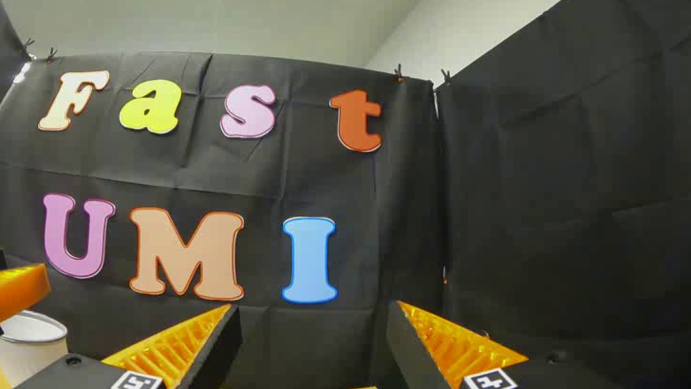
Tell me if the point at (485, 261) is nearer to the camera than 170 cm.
yes
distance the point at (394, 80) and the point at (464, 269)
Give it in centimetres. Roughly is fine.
75
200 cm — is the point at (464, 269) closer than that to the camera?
yes
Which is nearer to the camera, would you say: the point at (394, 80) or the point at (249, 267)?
point at (249, 267)
